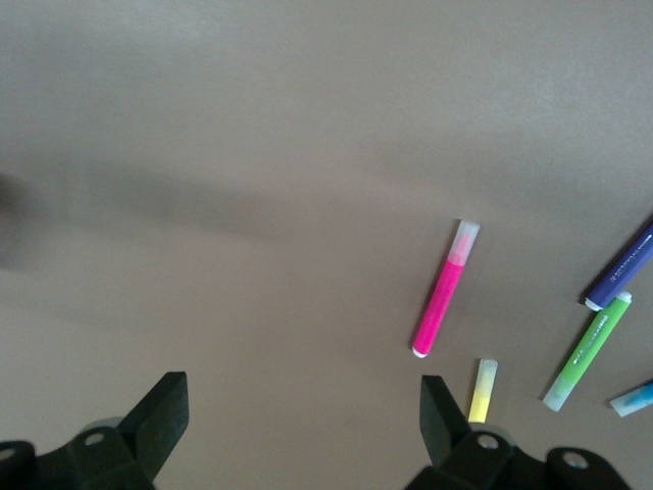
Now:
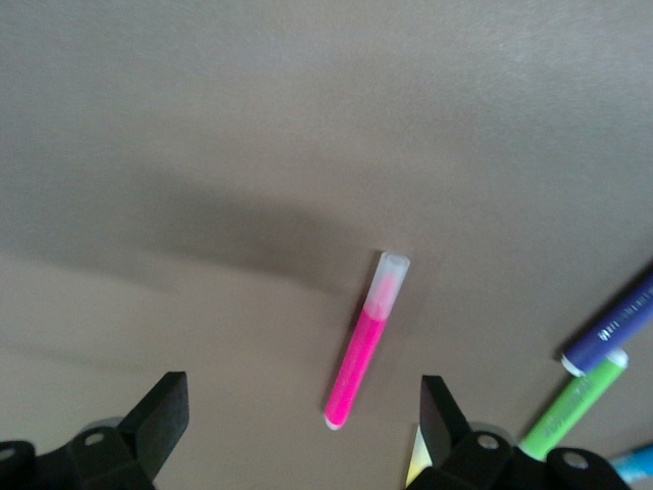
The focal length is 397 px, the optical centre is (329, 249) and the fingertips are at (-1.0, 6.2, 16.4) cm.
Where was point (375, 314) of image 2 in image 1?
[457, 261]
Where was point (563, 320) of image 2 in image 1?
[585, 270]
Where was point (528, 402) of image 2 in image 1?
[562, 338]
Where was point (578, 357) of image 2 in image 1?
[596, 297]
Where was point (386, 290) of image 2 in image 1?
[464, 244]
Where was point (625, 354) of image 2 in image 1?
[630, 295]
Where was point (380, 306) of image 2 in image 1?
[460, 256]
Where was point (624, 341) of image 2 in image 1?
[628, 285]
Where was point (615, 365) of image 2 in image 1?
[623, 302]
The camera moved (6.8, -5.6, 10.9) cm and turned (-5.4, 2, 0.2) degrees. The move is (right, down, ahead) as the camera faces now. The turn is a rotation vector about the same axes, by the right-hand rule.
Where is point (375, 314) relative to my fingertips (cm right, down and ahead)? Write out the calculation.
Match in image 1: (457, 261)
Lens distortion: small
Corrected for the turn = (457, 261) rotated by (5.4, -2, -0.2) degrees = (442, 223)
Disparity in y = 223 - 314 = -91 px
Pixels from centre = 223 - 249 = -26 px
Depth = (focal length * move down - pixels from centre * move ahead) / disparity = (397 * (-5.6) - (-26) * 10.9) / (-91) = (-2223.2 - (-283.4)) / (-91) = -1939.8 / (-91) = 21.3 cm
Right of the camera = (x - centre x) * depth / focal length = (375 - 329) * 21.3 / 397 = 2.5 cm
Down from the camera = (y - centre y) * depth / focal length = (314 - 249) * 21.3 / 397 = 3.5 cm
Offset = (right, down, depth) - fingertips = (2.5, 3.5, 21.3) - (-1.0, 6.2, 16.4) = (3.5, -2.7, 4.9) cm
If I closed now, would that point be between the fingertips? no
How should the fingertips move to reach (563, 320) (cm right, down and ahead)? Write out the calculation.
Match in image 1: (585, 270)
Lens distortion: small
Corrected for the turn = (585, 270) rotated by (5.4, -2, -0.2) degrees = (566, 232)
Disparity in y = 232 - 320 = -88 px
Pixels from centre = 232 - 249 = -17 px
Depth = (focal length * move down - pixels from centre * move ahead) / disparity = (397 * (-5.6) - (-17) * 10.9) / (-88) = (-2223.2 - (-185.3)) / (-88) = -2037.9 / (-88) = 23.2 cm
Right of the camera ≈ 13.9 cm
Down from the camera ≈ 4.2 cm
Offset = (right, down, depth) - fingertips = (13.9, 4.2, 23.2) - (-1.0, 6.2, 16.4) = (14.9, -2.0, 6.8) cm
If I closed now, would that point be between the fingertips? no
